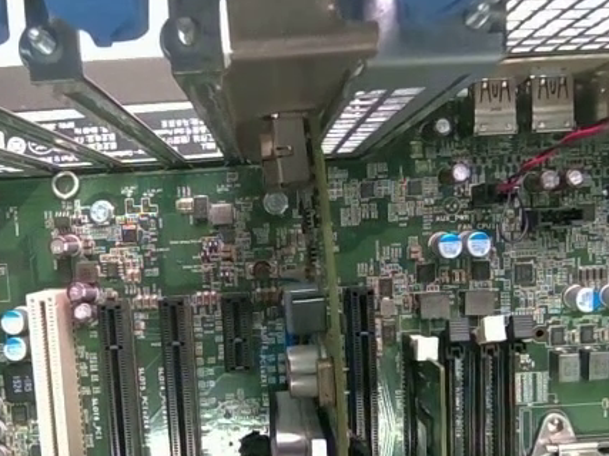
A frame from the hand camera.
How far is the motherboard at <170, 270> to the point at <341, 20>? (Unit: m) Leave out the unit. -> 0.125
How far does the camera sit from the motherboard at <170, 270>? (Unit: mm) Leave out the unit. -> 187
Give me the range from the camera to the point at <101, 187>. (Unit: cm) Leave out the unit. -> 18.6
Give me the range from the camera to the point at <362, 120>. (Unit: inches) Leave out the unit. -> 4.9
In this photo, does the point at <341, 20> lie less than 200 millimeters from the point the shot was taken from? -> Yes.
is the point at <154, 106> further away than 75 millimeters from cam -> Yes.
